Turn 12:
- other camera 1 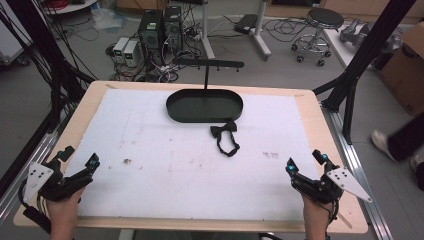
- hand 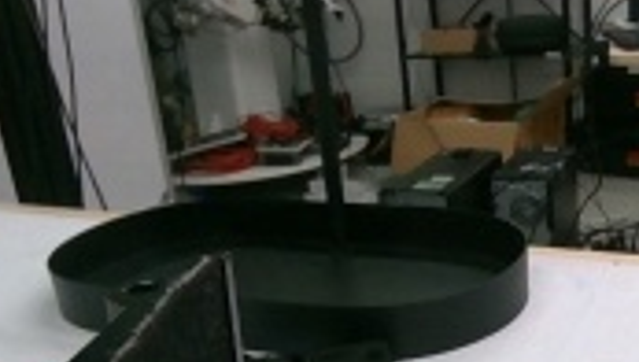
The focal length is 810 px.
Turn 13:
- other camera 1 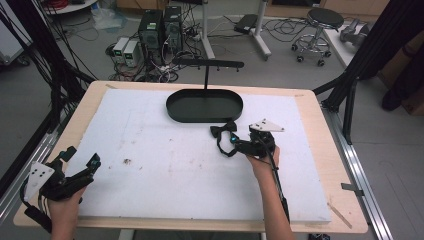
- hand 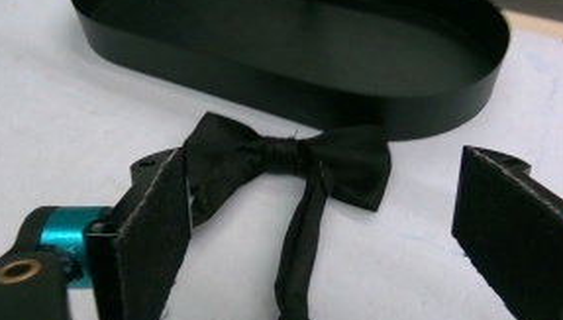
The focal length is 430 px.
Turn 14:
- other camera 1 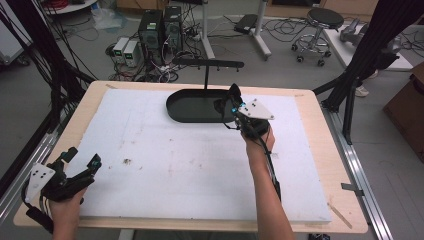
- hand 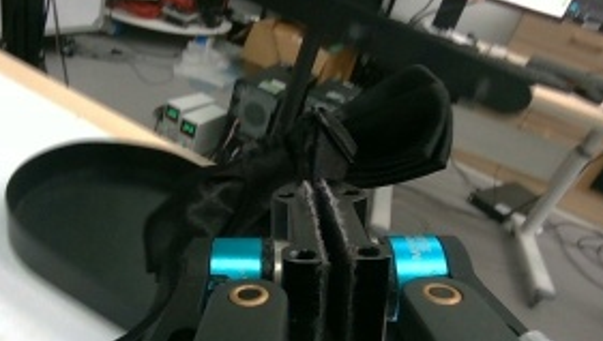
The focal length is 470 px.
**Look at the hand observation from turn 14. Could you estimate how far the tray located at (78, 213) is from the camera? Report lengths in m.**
Its depth is about 0.33 m.

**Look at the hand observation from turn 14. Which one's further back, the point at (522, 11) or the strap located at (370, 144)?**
The point at (522, 11) is deeper.

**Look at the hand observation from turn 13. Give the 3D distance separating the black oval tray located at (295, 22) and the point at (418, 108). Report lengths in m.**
The distance is about 0.14 m.

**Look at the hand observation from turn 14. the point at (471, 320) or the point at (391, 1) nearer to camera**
The point at (471, 320) sits closer.

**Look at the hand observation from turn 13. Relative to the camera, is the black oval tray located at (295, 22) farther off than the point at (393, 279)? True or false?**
True.

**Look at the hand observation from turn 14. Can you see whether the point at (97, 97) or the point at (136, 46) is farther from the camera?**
The point at (136, 46) lies farther out.

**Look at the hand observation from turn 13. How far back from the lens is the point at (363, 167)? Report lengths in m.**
Maybe 0.20 m.

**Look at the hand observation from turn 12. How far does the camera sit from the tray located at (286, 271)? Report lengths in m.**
0.53 m.

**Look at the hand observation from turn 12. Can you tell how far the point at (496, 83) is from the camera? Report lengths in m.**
It's 3.41 m away.

